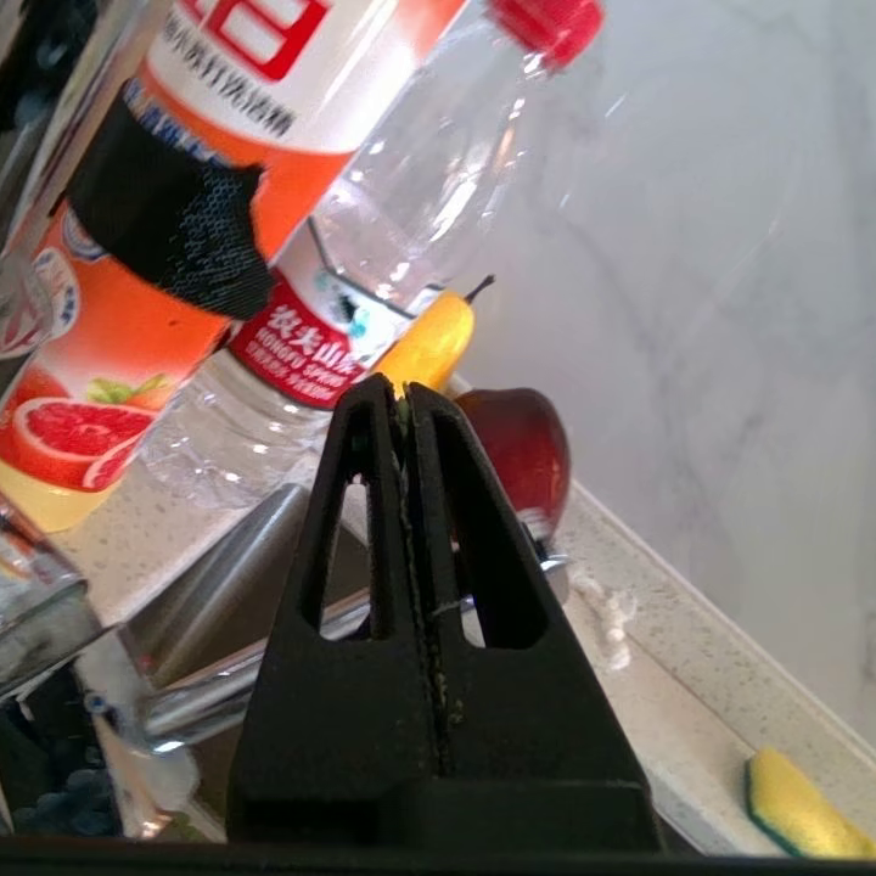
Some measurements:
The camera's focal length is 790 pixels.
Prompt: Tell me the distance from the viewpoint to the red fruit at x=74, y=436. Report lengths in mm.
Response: Its depth is about 211mm.

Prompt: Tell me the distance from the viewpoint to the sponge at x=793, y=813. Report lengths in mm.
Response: Its depth is about 398mm.

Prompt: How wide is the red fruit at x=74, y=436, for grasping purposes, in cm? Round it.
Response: The red fruit at x=74, y=436: about 3cm.

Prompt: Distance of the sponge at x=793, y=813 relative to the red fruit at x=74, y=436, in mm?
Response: Straight line: 409mm.

